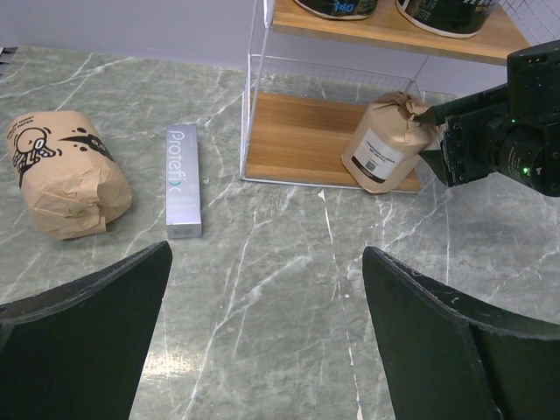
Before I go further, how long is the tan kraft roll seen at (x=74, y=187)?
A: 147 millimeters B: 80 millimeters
A
